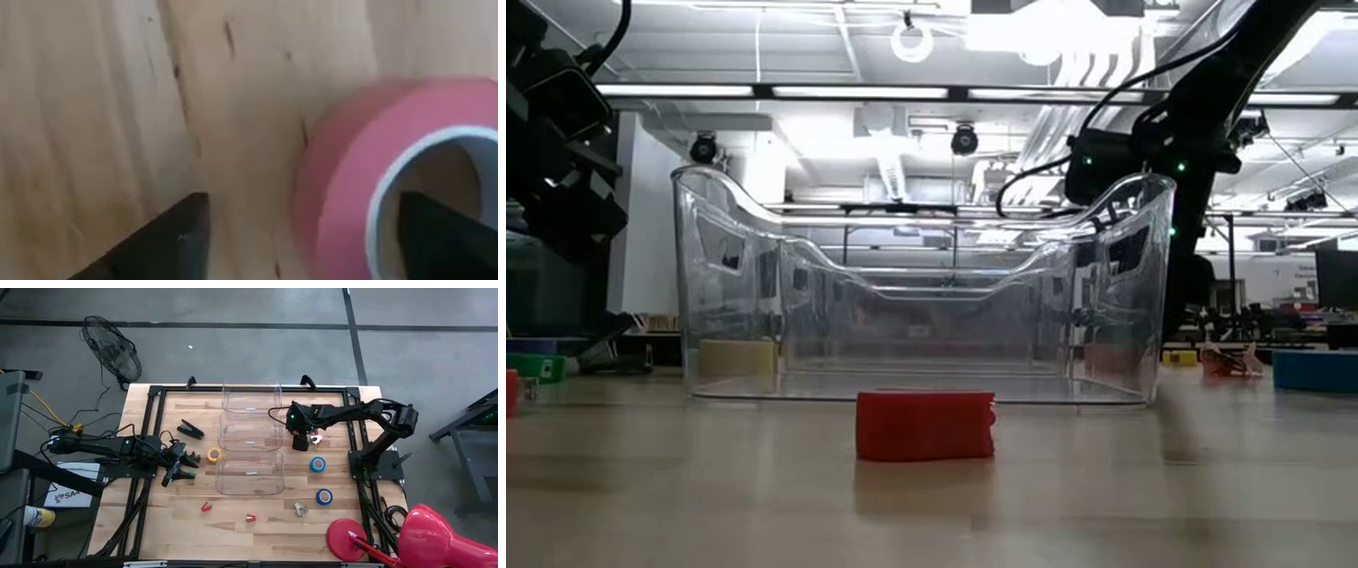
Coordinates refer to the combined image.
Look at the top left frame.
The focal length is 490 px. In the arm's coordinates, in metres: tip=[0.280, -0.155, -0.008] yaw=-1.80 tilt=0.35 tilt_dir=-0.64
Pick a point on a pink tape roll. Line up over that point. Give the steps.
Pink tape roll: pixel (343, 210)
Where the gripper would land: (305, 212)
Offset right in the image ~ 0.002 m
Offset up in the image ~ 0.005 m
Image right, in the arm's axes = (cos(yaw), sin(yaw)) = (cos(-1.80), sin(-1.80)) = (-0.227, -0.974)
Image up, in the arm's axes = (-sin(yaw), cos(yaw)) = (0.974, -0.227)
Move = offset right * image right + offset up * image up = 0.002 * (-0.227, -0.974) + 0.005 * (0.974, -0.227) = (0.004, -0.003) m
New position = tip + move = (0.280, -0.155) + (0.004, -0.003) = (0.284, -0.158) m
Distance to move = sqrt(0.004**2 + (-0.003)**2) = 0.005 m
Lined up already (within 0.02 m)? 0.005 < 0.02, so yes
